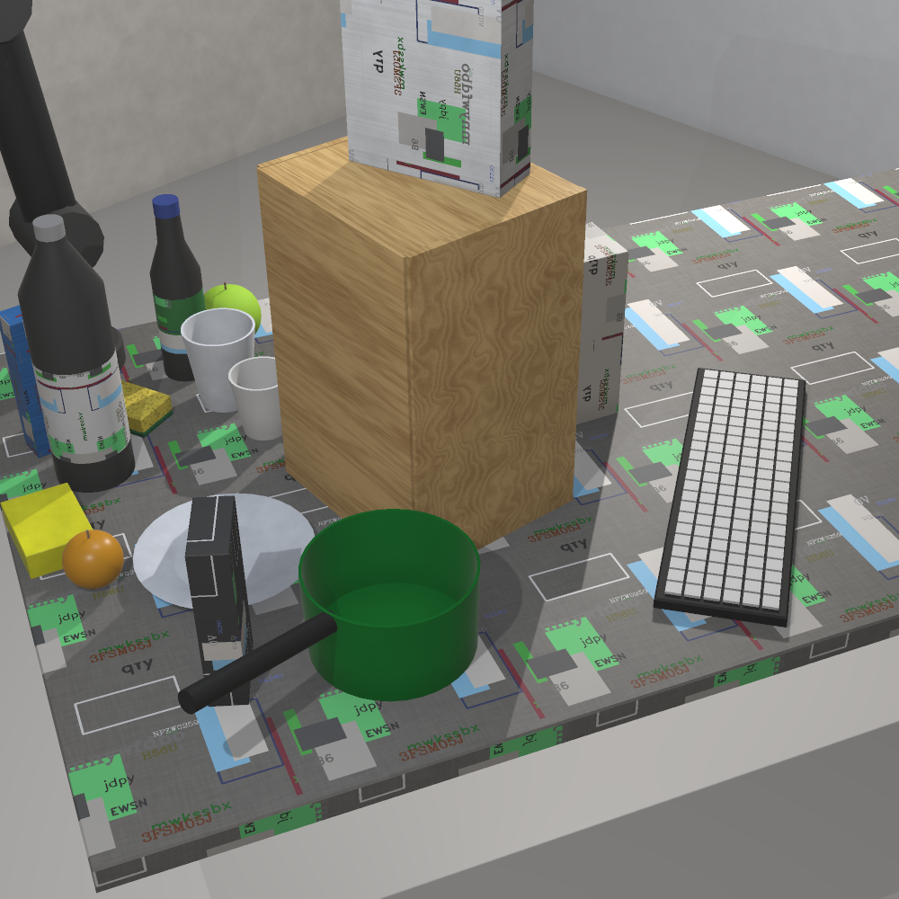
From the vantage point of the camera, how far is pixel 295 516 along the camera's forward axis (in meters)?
1.539

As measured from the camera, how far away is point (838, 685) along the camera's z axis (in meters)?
2.620

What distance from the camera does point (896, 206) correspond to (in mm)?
2144

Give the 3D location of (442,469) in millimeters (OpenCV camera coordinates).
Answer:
(-7, 20, 1418)

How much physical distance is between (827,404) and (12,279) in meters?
2.733

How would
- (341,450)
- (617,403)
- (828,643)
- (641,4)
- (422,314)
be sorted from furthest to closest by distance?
(641,4) → (617,403) → (341,450) → (828,643) → (422,314)

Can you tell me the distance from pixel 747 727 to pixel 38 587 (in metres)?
1.464

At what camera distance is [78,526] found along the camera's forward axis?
1505 millimetres

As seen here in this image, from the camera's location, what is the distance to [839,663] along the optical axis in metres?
2.667

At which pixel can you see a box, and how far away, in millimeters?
(218,589), 1253 millimeters

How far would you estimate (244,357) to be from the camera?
168.8 centimetres

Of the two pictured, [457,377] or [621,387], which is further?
[621,387]

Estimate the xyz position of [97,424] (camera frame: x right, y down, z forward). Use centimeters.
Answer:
(-37.8, -2.7, 155.6)

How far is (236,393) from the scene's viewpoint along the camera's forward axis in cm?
164.1

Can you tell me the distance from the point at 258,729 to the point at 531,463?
40.1cm

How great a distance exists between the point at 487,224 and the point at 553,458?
1.025 ft

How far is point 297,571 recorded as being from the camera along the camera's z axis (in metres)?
1.467

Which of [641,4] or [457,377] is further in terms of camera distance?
[641,4]
